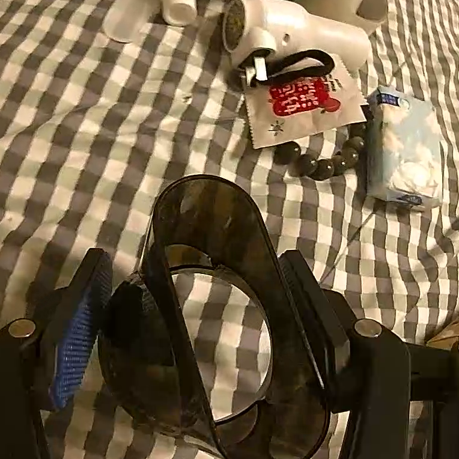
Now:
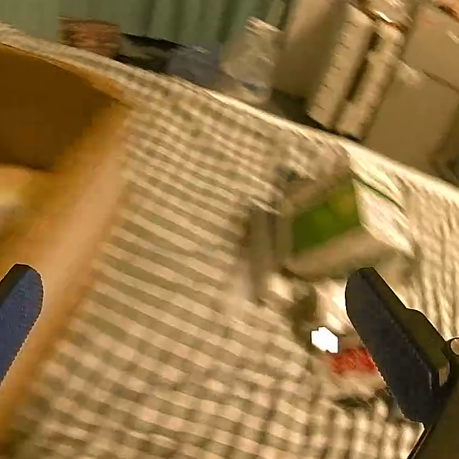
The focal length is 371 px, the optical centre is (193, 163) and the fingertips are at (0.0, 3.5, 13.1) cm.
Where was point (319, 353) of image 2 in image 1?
[249, 88]
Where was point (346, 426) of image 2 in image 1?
[302, 201]
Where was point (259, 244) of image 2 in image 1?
out of view
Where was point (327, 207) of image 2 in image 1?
out of view
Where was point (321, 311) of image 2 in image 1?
[250, 30]
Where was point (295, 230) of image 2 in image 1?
out of view
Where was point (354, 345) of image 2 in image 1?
[299, 68]
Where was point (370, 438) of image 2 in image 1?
[341, 226]
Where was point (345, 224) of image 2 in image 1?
out of view
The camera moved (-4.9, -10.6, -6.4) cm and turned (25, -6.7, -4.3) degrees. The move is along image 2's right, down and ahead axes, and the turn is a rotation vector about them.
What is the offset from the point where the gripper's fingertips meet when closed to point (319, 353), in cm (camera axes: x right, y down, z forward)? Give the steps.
In image 1: (249, 88)
Lens distortion: too large to triangulate
Depth by eye ~ 26.5 cm
Right of the camera ~ 10.4 cm
Down from the camera ~ 15.7 cm
Offset = (right, down, depth) - fingertips = (10.4, 15.7, 26.5) - (0.0, 3.5, 13.1) = (10.4, 12.2, 13.4) cm
Between the fingers? no
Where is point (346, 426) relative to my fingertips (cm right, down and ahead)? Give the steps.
In image 1: (302, 201)
Lens distortion: too large to triangulate
Depth by eye ~ 21.5 cm
Right of the camera ~ 11.9 cm
Down from the camera ~ 20.4 cm
Offset = (right, down, depth) - fingertips = (11.9, 20.4, 21.5) - (0.0, 3.5, 13.1) = (11.9, 16.9, 8.4) cm
Between the fingers? no
